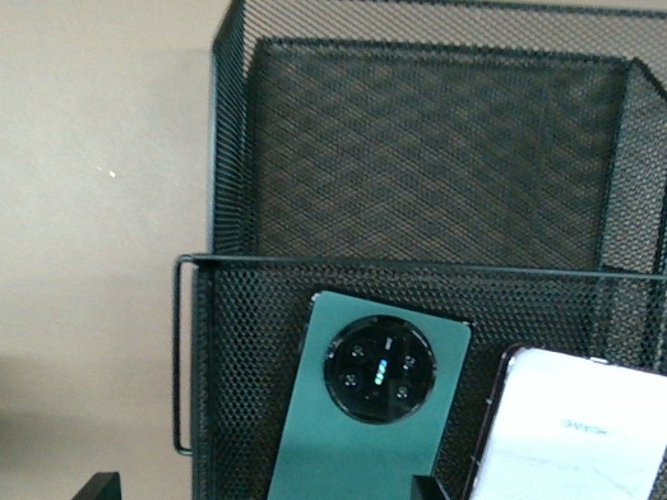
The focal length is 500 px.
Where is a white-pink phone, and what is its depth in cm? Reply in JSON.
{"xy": [574, 450], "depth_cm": 21.1}
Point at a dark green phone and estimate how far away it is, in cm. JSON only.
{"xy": [351, 473], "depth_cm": 21.7}
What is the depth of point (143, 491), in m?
0.367
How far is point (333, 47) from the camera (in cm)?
31.9
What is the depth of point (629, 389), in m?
0.206
